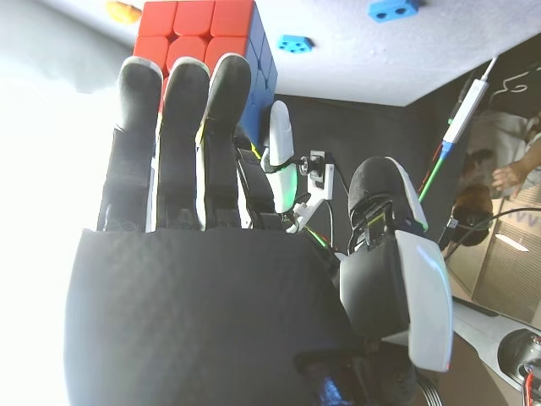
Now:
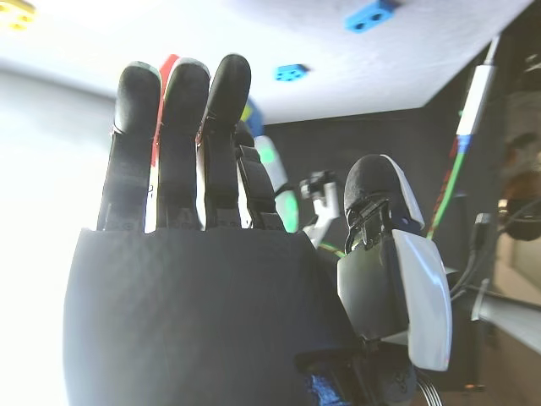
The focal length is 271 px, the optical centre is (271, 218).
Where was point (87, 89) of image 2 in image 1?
[65, 12]
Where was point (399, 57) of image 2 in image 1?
[403, 55]
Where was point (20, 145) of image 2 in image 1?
out of view
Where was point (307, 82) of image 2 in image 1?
[308, 58]
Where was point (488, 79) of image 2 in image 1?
[479, 94]
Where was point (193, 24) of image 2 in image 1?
out of view
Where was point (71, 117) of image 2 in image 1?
[43, 42]
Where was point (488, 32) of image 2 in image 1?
[490, 51]
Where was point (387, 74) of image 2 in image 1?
[386, 68]
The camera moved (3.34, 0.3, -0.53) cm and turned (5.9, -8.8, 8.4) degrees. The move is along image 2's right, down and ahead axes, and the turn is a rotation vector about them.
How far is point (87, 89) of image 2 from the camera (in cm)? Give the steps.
Same point in image 1: (65, 12)
Lens distortion: too large to triangulate
Depth ~ 38.9 cm
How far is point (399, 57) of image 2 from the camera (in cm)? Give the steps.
Same point in image 1: (403, 55)
Lens distortion: too large to triangulate
Depth ~ 39.1 cm
